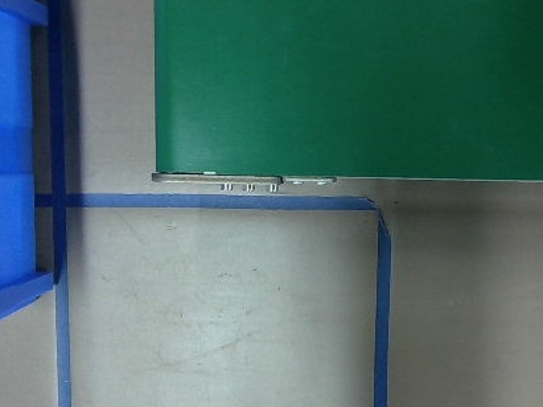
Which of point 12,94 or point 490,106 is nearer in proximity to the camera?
point 490,106

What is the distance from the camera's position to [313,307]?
1.489ft

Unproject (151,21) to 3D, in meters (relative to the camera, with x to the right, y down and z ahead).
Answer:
(-0.085, -0.129, 0.449)

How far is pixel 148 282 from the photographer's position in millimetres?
465

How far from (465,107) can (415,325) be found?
0.171m

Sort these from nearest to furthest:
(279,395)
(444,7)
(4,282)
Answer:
1. (444,7)
2. (4,282)
3. (279,395)

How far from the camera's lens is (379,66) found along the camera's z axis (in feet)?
1.215

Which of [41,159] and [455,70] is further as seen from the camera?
[41,159]

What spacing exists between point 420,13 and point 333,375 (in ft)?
0.867

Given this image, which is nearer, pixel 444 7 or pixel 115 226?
pixel 444 7

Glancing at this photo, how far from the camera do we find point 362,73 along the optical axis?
14.63 inches

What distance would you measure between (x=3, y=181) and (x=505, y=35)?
33.3 centimetres

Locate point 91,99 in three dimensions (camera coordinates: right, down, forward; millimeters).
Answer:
(-129, -75, 458)

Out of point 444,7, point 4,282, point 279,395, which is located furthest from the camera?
point 279,395

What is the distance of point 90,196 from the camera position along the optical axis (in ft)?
1.522

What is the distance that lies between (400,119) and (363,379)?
203 millimetres

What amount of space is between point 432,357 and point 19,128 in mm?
338

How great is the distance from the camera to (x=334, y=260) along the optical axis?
45.0 centimetres

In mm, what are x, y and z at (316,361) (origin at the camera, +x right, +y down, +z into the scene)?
(34, 119, 457)

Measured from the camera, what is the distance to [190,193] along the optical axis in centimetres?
45.6

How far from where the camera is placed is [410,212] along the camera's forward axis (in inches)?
17.39

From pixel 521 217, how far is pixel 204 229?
233 millimetres

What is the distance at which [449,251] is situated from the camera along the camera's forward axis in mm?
441
